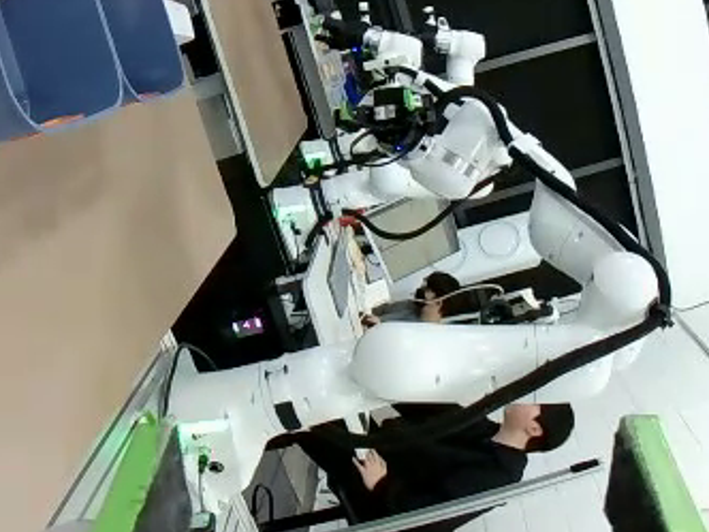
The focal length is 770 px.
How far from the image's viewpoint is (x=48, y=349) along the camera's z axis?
55.2 cm

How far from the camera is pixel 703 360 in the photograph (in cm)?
318.4

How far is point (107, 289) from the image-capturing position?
0.69 metres

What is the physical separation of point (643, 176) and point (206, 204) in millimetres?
2991

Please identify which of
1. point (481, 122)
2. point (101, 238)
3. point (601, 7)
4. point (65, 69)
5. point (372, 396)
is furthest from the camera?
point (601, 7)

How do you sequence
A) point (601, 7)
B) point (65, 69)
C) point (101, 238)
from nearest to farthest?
point (65, 69)
point (101, 238)
point (601, 7)

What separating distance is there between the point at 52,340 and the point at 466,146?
0.81 meters

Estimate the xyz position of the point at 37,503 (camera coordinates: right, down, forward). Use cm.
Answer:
(-21.3, 16.2, 47.8)

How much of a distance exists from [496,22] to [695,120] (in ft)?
3.53

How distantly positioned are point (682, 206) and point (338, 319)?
2037mm

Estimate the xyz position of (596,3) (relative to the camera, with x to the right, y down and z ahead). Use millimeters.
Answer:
(1167, -1254, 3452)

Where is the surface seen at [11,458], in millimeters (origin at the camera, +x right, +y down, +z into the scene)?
(-225, 128, 466)

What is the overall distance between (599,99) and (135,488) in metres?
3.84

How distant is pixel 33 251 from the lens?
22.42 inches

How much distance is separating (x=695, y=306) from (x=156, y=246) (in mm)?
3409

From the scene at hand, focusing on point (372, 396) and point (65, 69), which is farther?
point (372, 396)

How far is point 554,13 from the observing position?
3535 mm

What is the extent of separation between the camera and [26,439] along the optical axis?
48.9 centimetres

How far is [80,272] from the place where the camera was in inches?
25.25

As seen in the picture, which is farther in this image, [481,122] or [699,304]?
[699,304]

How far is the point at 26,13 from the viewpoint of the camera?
0.58m

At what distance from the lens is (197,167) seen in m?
1.07
